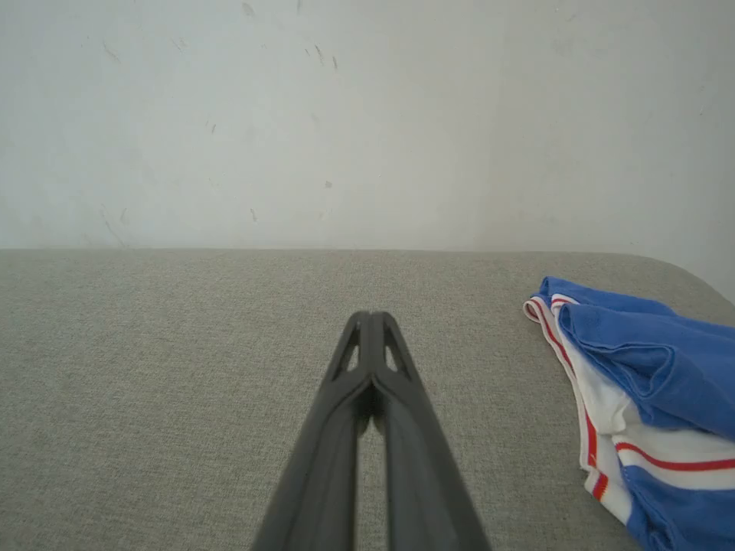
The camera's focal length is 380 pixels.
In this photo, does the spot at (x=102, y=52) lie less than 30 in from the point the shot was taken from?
yes
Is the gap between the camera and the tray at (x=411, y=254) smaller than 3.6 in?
not in frame
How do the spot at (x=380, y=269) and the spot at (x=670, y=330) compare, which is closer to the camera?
spot at (x=670, y=330)
